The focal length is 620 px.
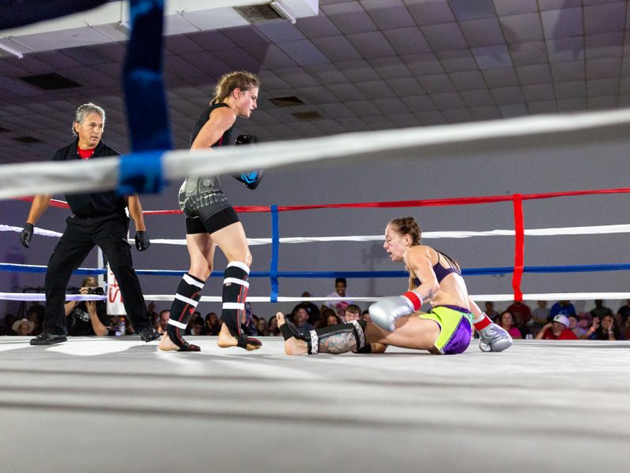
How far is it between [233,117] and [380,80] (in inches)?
189

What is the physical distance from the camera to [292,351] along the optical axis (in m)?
2.11

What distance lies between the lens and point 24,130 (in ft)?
28.0

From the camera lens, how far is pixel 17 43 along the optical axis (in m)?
5.70

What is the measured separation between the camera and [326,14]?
534 centimetres

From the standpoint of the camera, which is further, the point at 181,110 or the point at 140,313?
the point at 181,110

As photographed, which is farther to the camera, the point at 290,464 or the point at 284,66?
the point at 284,66

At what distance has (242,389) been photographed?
4.13 ft

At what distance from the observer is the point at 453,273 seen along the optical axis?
2.30 m

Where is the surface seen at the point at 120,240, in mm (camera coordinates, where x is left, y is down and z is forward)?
(838, 19, 2677)

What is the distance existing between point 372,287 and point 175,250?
325 centimetres

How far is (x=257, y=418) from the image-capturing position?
967mm

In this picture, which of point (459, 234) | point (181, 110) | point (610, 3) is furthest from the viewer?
point (181, 110)

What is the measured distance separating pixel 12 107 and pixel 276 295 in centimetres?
579

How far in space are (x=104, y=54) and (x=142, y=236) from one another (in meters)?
3.97

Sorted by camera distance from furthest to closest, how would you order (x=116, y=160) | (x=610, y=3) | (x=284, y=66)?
(x=284, y=66) → (x=610, y=3) → (x=116, y=160)

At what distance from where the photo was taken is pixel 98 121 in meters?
2.71

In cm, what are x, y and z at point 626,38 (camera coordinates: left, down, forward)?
(-285, -181, 558)

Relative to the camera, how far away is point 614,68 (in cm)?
629

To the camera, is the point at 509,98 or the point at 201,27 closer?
the point at 201,27

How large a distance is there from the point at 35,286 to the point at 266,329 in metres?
4.55

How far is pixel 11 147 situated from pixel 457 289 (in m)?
8.73

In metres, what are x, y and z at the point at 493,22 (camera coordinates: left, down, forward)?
(-1.56, -1.87, 5.36)
